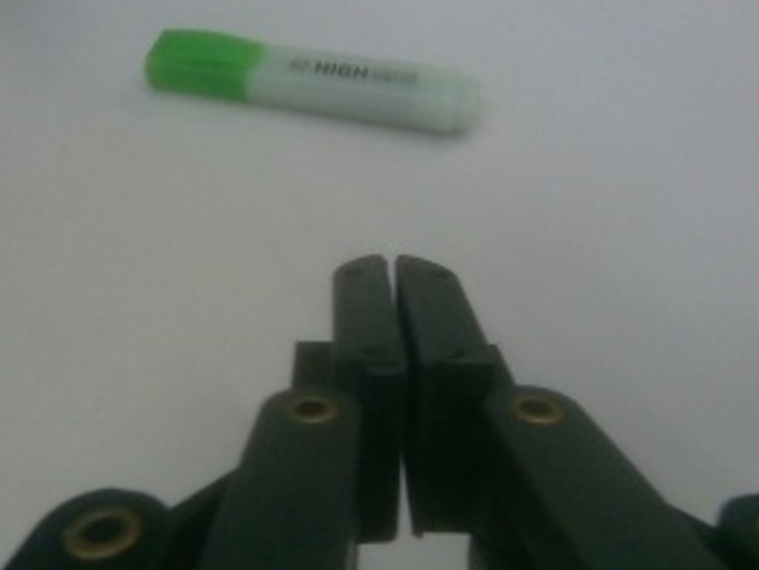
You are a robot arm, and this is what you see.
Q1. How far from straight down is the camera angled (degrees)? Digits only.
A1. 33

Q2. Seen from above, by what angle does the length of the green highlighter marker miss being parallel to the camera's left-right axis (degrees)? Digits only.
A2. 10

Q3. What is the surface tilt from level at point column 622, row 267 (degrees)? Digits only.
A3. 0

